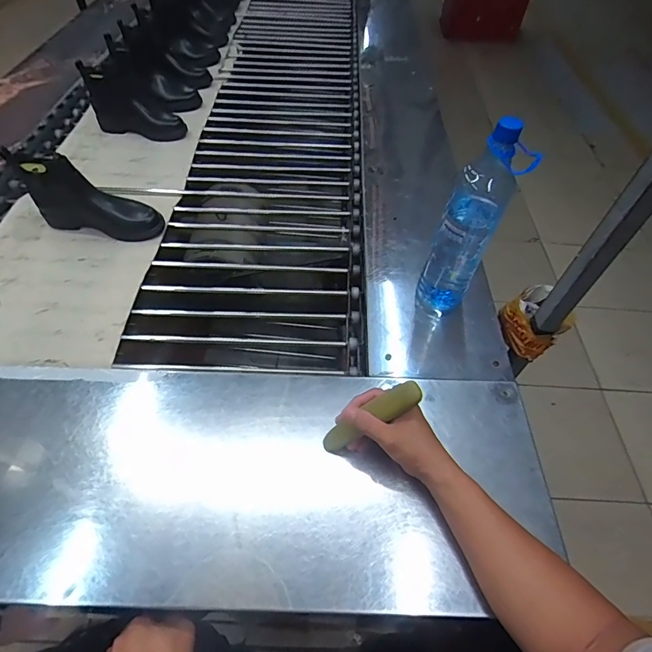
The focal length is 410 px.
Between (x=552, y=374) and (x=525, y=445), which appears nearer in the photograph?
(x=525, y=445)

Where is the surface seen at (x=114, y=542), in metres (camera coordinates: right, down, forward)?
(-0.252, 0.258, 0.489)

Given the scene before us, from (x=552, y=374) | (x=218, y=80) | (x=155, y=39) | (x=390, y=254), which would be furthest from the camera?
(x=552, y=374)

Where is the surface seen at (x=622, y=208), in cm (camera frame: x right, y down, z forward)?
(35.2, -14.0, 48.6)

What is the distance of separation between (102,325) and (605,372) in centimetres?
172.1

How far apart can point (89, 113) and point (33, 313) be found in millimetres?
687

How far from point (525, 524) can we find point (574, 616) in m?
0.13

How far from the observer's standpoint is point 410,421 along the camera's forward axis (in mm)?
503

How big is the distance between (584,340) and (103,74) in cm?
177.3

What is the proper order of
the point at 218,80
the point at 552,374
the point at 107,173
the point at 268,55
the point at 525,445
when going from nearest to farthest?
1. the point at 525,445
2. the point at 107,173
3. the point at 218,80
4. the point at 268,55
5. the point at 552,374

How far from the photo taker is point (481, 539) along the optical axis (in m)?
0.46

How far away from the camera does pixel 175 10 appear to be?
131.6 centimetres

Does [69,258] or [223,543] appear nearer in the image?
[223,543]

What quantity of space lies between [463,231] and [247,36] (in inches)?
53.26

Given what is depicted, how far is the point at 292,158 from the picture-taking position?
108.9 cm

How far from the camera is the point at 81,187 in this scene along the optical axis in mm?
772

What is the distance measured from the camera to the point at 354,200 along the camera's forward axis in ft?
3.08

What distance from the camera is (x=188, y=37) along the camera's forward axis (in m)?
1.29

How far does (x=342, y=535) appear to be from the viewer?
0.50 meters

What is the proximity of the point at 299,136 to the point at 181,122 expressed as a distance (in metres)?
0.31

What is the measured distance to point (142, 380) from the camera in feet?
2.04

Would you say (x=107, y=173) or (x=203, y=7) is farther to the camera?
(x=203, y=7)

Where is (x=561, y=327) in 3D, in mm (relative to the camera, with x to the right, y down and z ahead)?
(389, 3, 676)
